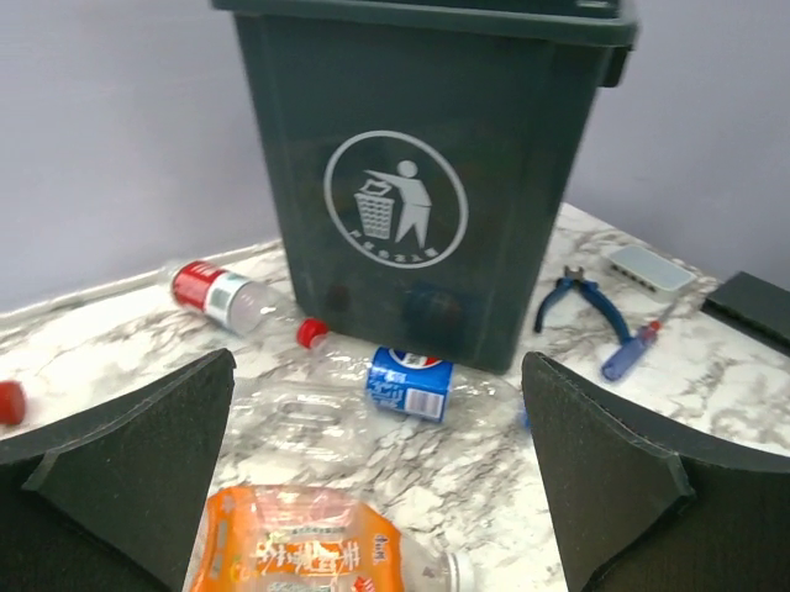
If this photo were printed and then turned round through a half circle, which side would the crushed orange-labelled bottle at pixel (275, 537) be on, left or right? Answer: right
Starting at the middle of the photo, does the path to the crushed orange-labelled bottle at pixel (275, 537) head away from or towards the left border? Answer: towards
